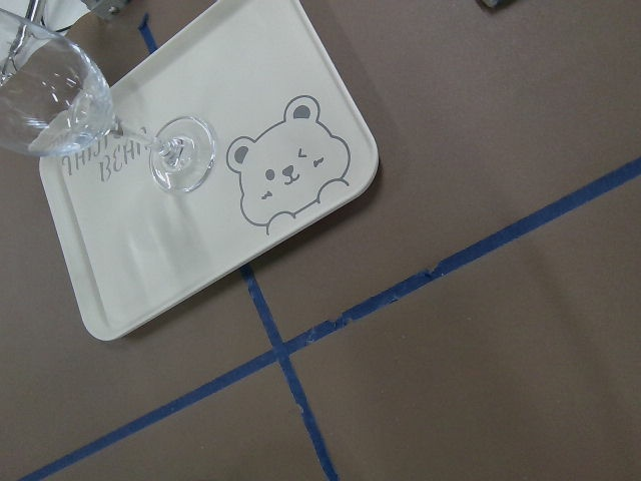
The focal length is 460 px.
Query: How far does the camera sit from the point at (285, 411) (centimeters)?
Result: 35.4 cm
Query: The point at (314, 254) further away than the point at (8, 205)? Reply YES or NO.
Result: NO
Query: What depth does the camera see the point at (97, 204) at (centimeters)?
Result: 45.0 cm
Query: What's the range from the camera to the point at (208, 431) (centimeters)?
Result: 37.7 cm
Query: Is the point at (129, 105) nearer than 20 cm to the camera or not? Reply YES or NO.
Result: NO
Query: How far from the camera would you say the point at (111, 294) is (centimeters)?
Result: 43.0 cm
